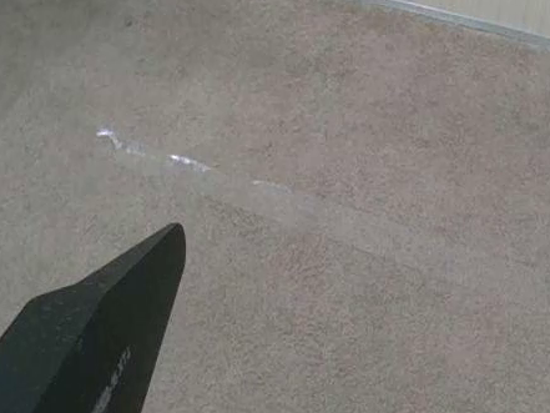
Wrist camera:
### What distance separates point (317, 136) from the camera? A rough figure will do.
30 inches

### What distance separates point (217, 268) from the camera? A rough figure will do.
24 inches

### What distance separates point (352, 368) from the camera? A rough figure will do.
21 inches

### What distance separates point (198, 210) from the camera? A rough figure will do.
26 inches

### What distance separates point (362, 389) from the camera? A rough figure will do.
20 inches

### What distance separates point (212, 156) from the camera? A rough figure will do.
29 inches

